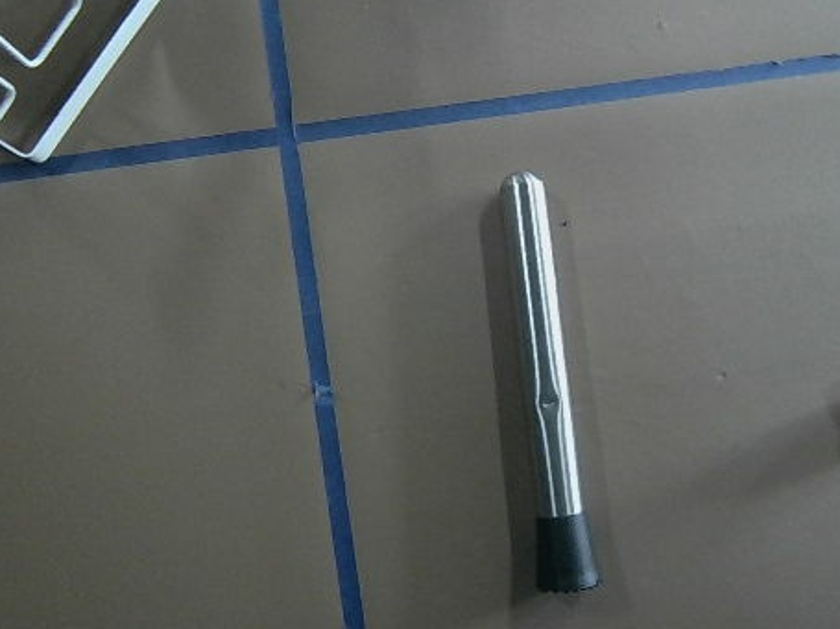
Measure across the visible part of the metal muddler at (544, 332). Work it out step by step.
Physical size: about 20.6 cm
Edge pixels: (529, 173), (569, 590)
Size in the image = sqrt((569 - 529)^2 + (590 - 173)^2) = 419 px
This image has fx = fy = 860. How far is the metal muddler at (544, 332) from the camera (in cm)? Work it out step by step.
Depth = focal length * physical size / size in the image = 860 * 20.6 / 419 = 42.3 cm
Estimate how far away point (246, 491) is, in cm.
42.7
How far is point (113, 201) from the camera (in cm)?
43.4
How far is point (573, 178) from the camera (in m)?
0.46
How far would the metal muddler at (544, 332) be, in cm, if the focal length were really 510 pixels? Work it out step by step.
Depth = focal length * physical size / size in the image = 510 * 20.6 / 419 = 25.1 cm
